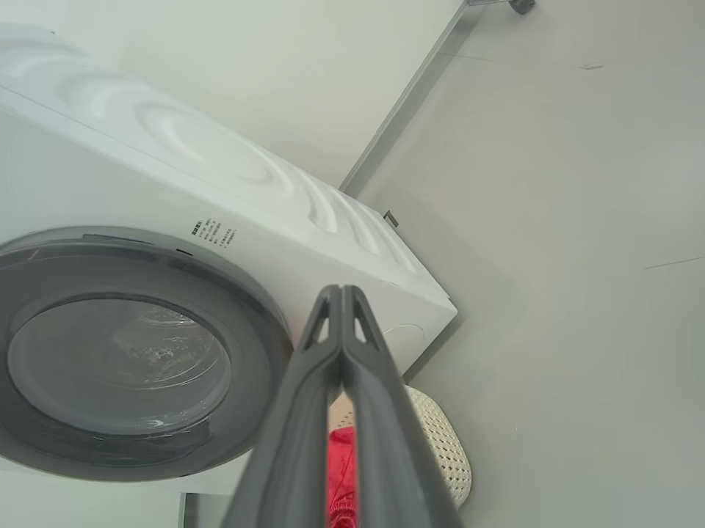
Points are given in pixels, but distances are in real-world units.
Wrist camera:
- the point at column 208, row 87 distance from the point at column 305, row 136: 0.242m
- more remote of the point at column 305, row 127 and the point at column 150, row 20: The point at column 305, row 127
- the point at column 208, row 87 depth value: 0.764m
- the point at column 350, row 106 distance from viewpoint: 0.880m
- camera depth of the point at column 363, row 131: 0.925m
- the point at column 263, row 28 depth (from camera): 0.748m
